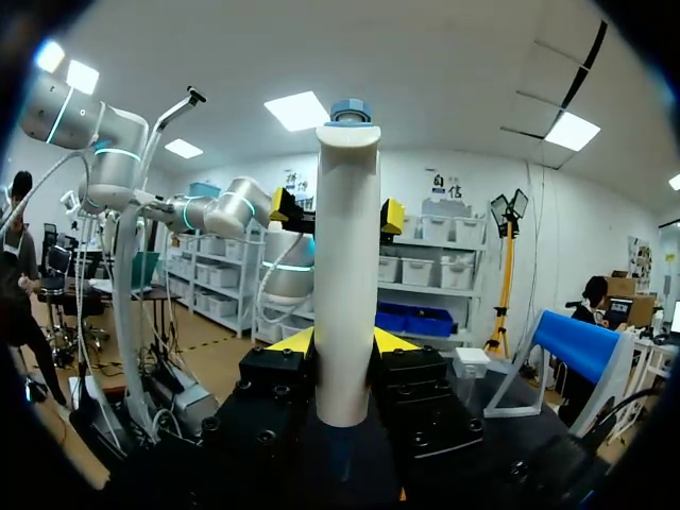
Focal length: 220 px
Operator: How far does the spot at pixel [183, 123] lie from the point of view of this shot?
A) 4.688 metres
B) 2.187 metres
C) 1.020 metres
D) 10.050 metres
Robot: B)
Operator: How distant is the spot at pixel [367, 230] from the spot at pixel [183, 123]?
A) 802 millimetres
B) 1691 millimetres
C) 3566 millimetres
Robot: C)
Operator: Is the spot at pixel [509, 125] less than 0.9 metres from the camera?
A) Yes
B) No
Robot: B)
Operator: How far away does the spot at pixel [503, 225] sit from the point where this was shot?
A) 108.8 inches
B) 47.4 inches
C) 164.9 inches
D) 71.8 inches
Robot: D)
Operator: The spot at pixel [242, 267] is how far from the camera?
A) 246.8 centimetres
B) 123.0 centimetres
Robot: A)
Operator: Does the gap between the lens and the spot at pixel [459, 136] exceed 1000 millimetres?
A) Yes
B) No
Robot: A)
